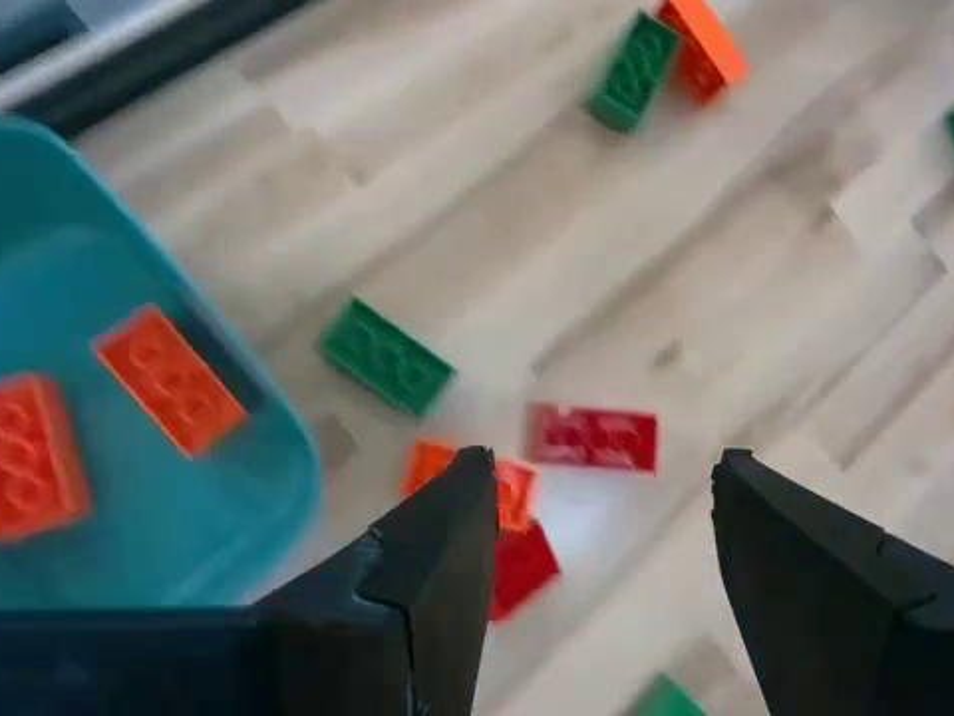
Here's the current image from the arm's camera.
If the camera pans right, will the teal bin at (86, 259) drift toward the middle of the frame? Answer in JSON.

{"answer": "no"}

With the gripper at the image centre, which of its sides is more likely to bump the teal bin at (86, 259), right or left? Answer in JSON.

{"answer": "left"}

